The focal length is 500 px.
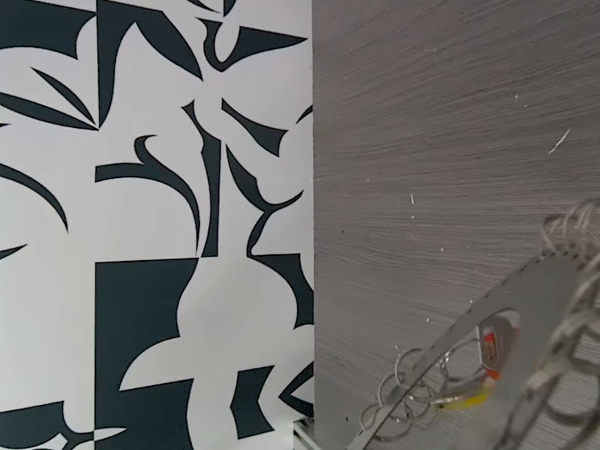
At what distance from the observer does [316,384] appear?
74.7cm

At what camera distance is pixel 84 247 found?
0.685 m

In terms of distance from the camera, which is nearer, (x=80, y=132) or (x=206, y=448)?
(x=80, y=132)

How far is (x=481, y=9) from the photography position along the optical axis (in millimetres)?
421

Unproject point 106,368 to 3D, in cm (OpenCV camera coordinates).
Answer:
(-25.0, 17.6, 70.1)

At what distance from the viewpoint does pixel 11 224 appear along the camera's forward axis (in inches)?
25.59

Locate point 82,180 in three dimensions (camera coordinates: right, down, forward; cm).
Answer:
(-27.6, -5.6, 68.1)

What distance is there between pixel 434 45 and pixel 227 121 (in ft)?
1.205

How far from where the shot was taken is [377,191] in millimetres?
584

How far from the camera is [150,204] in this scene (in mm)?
717

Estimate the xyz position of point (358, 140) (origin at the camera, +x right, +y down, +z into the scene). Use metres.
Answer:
(0.076, -0.101, 0.623)

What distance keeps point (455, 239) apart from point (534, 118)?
0.440ft

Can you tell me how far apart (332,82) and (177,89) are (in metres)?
0.222

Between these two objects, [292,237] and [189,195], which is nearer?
[189,195]

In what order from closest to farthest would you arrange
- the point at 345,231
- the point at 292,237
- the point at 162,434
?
the point at 345,231 → the point at 162,434 → the point at 292,237

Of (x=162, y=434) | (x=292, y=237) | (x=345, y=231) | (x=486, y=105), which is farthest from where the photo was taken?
(x=292, y=237)

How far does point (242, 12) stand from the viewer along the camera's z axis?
2.491 feet

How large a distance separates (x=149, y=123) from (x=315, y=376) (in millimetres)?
416

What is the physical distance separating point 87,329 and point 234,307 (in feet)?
0.639

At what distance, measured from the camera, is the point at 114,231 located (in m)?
0.699

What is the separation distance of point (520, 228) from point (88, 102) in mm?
561

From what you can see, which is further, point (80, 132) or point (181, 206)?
point (181, 206)

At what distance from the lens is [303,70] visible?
801 millimetres
